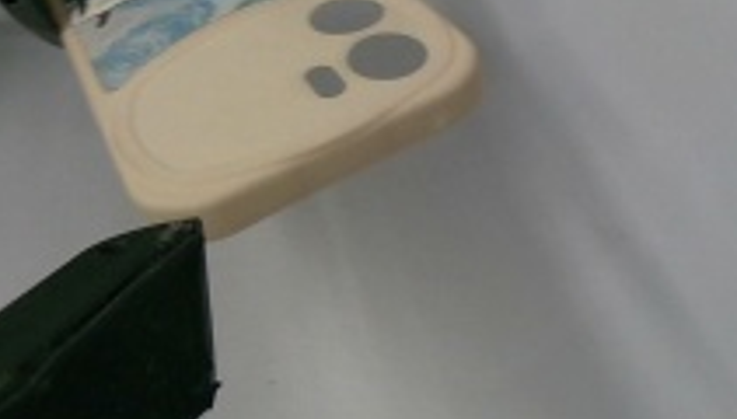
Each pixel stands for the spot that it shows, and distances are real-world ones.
How far is the point at 347,340 to the point at 459,295? Reply in plain English. I'd say 1.6in.
From the camera, how far is the point at 214,82? Reply in plain English. 7.1in or so.
Work out how much farther the point at 61,155 lies from the camera than the point at 452,263 does. Reply in plain English. 3.9in behind.
is the point at 459,295 further away than 5in from cam
Answer yes or no. yes
How far away does the point at 347,340 sit from the point where this was shot? Reply in plain English. 10.3in from the camera.
Tell me the distance between the camera and the point at 585,54. Reply in plain English. I'd estimate 12.4in.
What's the as-the-crow-flies distance from the point at 585,54 to the point at 61,155? Reply in plain English. Straight line: 9.4in.
The point at 54,165 is how far from the camera? Reply in plain English. 14.3in from the camera.
